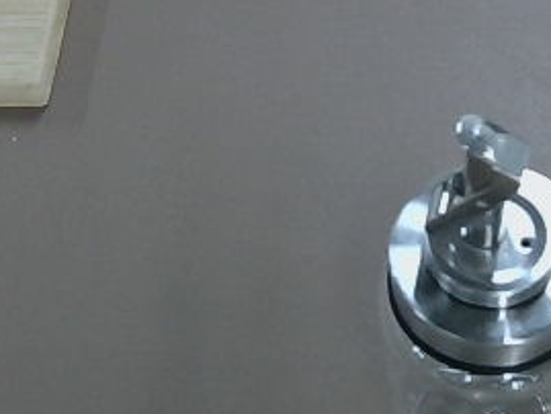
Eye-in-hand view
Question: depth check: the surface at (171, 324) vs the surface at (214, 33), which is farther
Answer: the surface at (214, 33)

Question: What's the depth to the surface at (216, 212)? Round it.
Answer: 17 inches

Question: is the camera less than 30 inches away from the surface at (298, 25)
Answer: yes

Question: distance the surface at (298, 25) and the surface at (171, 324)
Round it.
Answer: 7 inches

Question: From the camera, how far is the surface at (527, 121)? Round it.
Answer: 17 inches

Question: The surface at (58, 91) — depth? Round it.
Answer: 19 inches

